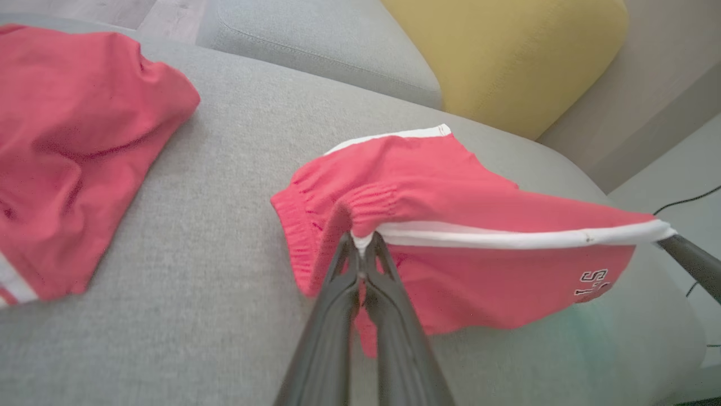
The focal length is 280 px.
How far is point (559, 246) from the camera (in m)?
0.16
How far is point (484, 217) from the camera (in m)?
0.14
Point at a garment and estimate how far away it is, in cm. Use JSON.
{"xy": [444, 224], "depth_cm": 13.6}
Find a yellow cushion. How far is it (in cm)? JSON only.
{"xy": [519, 54], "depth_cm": 59.3}
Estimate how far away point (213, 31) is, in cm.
49.0
